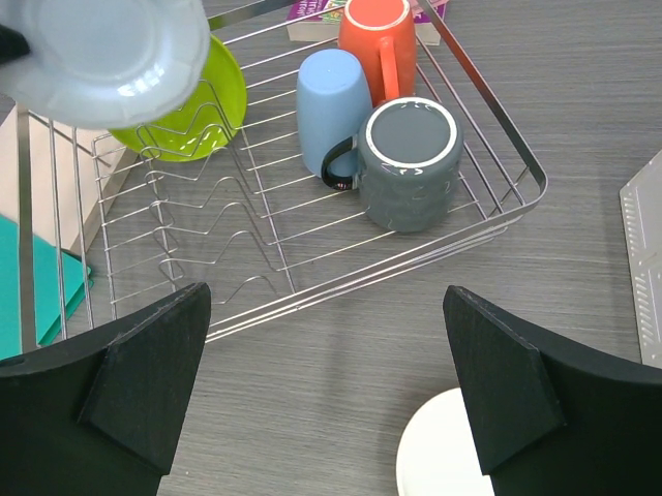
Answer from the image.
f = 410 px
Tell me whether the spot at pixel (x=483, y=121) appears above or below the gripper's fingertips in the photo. Above.
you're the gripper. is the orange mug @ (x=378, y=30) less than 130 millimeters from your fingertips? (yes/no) No.
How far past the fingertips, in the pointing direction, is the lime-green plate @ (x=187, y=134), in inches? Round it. 12
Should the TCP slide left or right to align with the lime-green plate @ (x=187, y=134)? left
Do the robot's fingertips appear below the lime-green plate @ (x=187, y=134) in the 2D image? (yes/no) Yes.
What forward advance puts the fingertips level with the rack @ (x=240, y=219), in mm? 226
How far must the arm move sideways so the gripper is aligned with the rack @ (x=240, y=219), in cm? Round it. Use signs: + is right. -10
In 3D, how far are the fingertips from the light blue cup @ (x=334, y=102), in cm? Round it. 22
